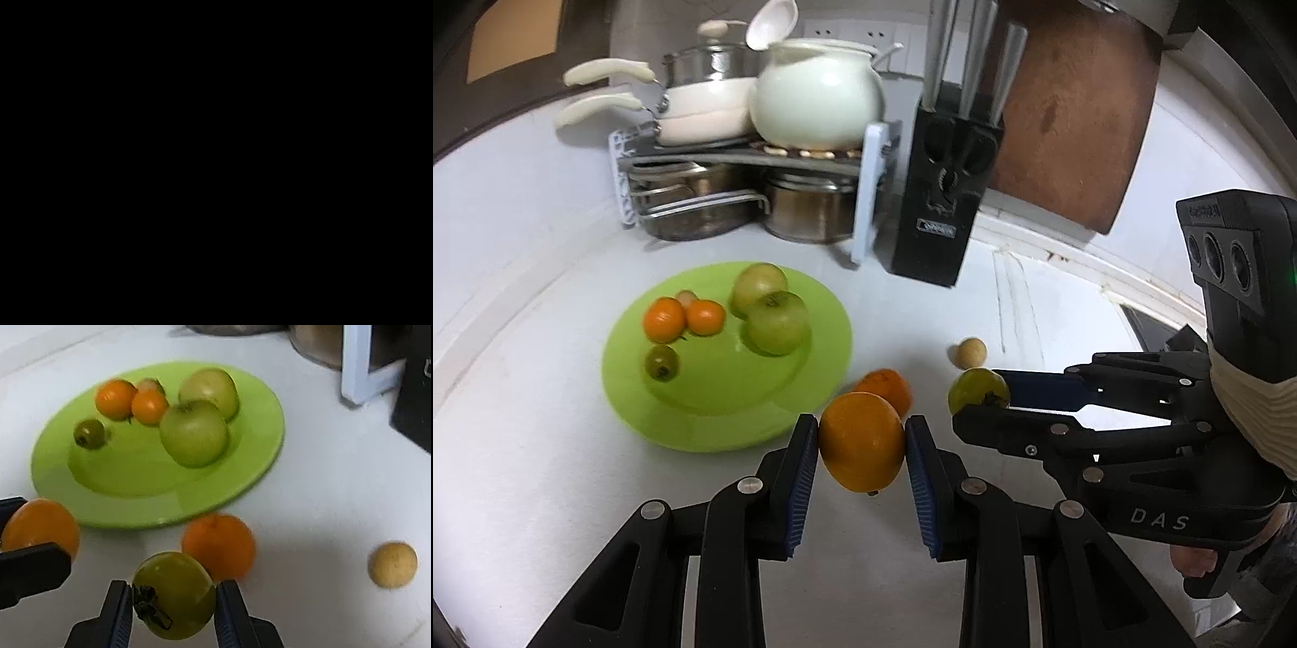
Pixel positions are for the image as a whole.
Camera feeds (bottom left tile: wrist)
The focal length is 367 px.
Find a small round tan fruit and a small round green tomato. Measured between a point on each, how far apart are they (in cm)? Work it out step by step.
Small round tan fruit: at (394, 565), depth ≈ 17.3 cm
Small round green tomato: at (175, 595), depth ≈ 10.7 cm
Gap across the image ≈ 12.1 cm
Depth gap = 17.3 − 10.7 = 6.6 cm
Total distance = √(gap across the image² + depth gap²) = √(12.1² + 6.6²) = 13.8 cm
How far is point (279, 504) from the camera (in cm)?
24.6
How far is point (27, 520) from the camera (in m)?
0.134
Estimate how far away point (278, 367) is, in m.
0.375
